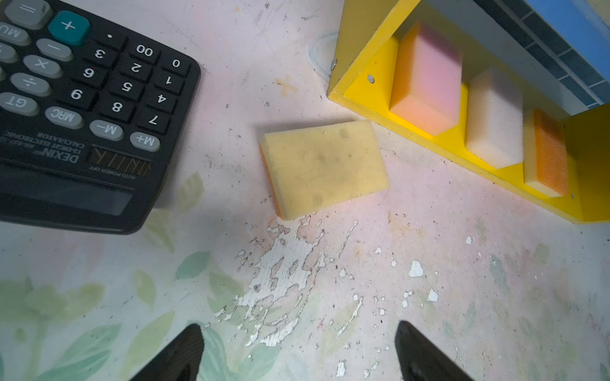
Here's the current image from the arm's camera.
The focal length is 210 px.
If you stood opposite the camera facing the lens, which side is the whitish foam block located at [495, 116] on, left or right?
left

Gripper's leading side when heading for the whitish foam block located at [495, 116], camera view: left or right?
right

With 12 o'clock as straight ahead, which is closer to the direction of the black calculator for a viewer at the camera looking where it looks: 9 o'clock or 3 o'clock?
9 o'clock

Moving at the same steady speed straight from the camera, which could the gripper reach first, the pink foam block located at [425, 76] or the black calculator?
the black calculator

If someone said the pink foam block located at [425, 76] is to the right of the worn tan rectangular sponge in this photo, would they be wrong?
no

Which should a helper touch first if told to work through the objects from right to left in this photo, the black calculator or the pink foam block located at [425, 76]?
the pink foam block

